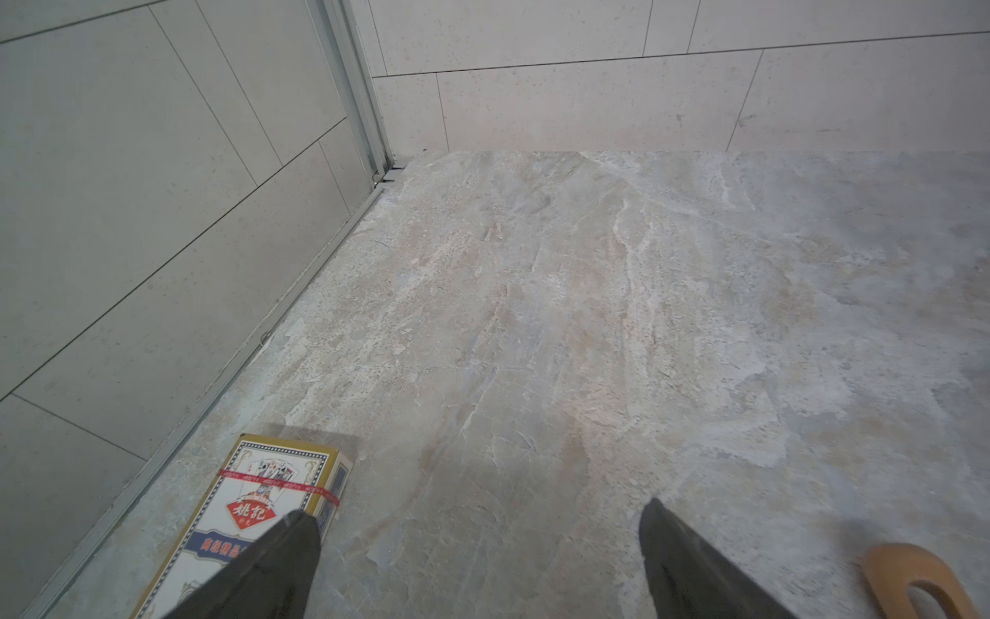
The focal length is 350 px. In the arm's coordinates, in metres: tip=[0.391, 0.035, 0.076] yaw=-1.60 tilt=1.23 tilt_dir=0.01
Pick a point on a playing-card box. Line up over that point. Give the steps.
Playing-card box: at (257, 515)
Spot straight below the gripper: (500, 572)
Gap right in the image ~ -0.107 m
Gap up in the image ~ 0.021 m
Image right, in the arm's axes = (cos(yaw), sin(yaw)) = (cos(-1.60), sin(-1.60)) = (-0.029, -1.000)
Image up, in the arm's axes = (-sin(yaw), cos(yaw)) = (1.000, -0.029)
Move = gap right * image right + gap up * image up = -0.107 * (-0.029, -1.000) + 0.021 * (1.000, -0.029) = (0.024, 0.106) m
Target = tip + move = (0.391, 0.035) + (0.024, 0.106) = (0.415, 0.141) m
Length of the move = sqrt(0.024**2 + 0.106**2) = 0.109 m
Lined up already (within 0.02 m)? 0.109 >= 0.02, so no
